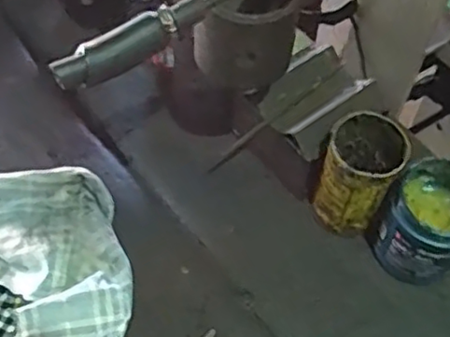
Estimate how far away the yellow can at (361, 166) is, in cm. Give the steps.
Edge pixels: (389, 117), (323, 224)
True size ≈ 12.8 cm
Size in pixels = sqrt((389 - 323)^2 + (224 - 117)^2) = 126 px
Focal length ≈ 630 px
Depth = focal length * true size / size in pixels = 630 * 12.8 / 126 = 64.0 cm
